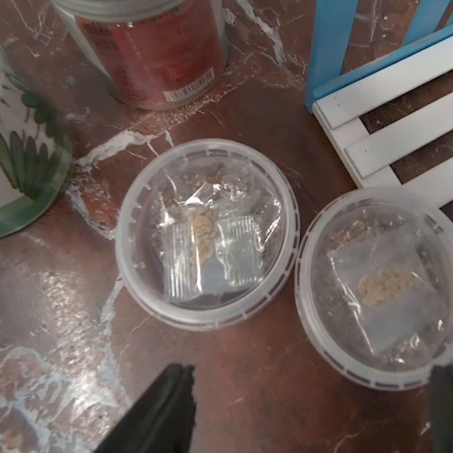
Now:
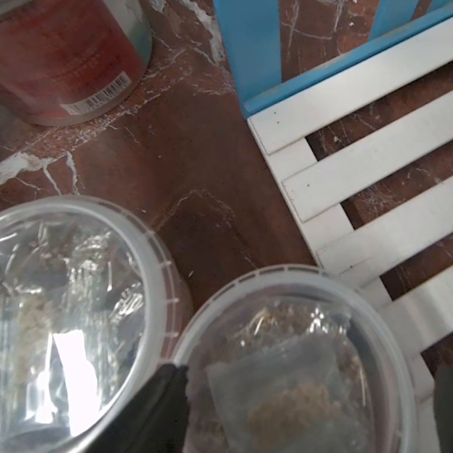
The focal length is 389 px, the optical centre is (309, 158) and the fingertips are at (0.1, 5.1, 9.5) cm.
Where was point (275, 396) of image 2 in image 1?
[376, 272]
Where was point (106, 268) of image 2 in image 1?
[248, 189]
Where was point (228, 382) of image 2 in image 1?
[343, 262]
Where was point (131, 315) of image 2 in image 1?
[271, 219]
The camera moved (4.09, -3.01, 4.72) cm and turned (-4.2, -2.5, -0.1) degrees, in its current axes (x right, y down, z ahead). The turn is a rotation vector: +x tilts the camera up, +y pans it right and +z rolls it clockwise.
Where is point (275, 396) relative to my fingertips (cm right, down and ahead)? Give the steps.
In image 1: (376, 272)
Lens distortion: small
Corrected for the turn = (376, 272) rotated by (4.2, 2.5, 0.1) degrees = (392, 243)
Shift in y = 243 − 396 = -153 px
Pixels from centre = 243 − 158 = 85 px
Depth = (focal length × move down − pixels from centre × move ahead) / shift = (389 × (-3.01) − 85 × 4.72) / (-153) = (-1170.89 − 401.2) / (-153) = -1572.09 / (-153) = 10.3 cm
Right of the camera ≈ -0.9 cm
Down from the camera ≈ 5.9 cm
From the fingertips = (right, down, depth) − fingertips = (-0.9, 5.9, 10.3) − (0.1, 5.1, 9.5) = (-1.0, 0.8, 0.8) cm
Between the fingers? maybe
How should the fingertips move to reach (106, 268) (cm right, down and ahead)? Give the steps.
In image 1: (248, 189)
Lens distortion: small
Corrected for the turn = (248, 189) rotated by (4.2, 2.5, 0.1) degrees = (265, 160)
Shift in x = 265 − 106 = 159 px
Pixels from centre = 265 − 309 = -44 px
Depth = (focal length × move right − pixels from centre × move ahead) / shift = (389 × 4.09 − (-44) × 4.72) / 159 = (1591.01 − (-207.68)) / 159 = 1798.69 / 159 = 11.3 cm
Right of the camera ≈ -5.9 cm
Down from the camera ≈ 3.0 cm
From the fingertips = (right, down, depth) − fingertips = (-5.9, 3.0, 11.3) − (0.1, 5.1, 9.5) = (-6.0, -2.1, 1.8) cm
Between the fingers? no
